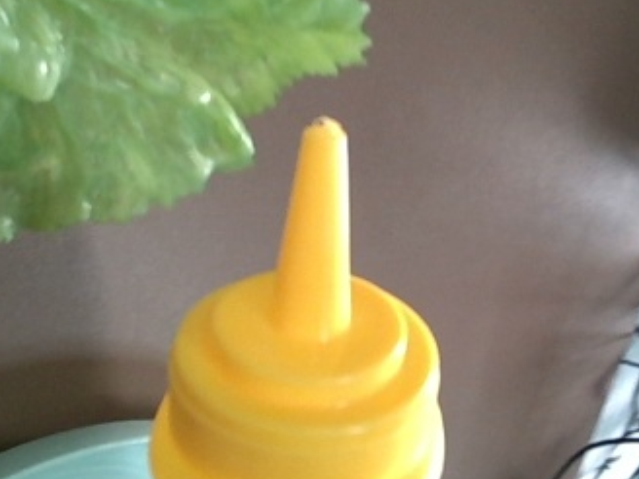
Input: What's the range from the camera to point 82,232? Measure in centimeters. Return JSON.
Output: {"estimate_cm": 24.5}
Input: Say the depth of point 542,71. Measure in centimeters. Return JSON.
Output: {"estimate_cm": 33.1}
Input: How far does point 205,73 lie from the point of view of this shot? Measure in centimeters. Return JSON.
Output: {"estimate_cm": 18.5}
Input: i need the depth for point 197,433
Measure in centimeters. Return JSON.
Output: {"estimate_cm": 10.2}
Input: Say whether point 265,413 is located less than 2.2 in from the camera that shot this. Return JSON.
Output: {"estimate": false}
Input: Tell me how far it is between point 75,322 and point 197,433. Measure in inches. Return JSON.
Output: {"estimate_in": 6.9}
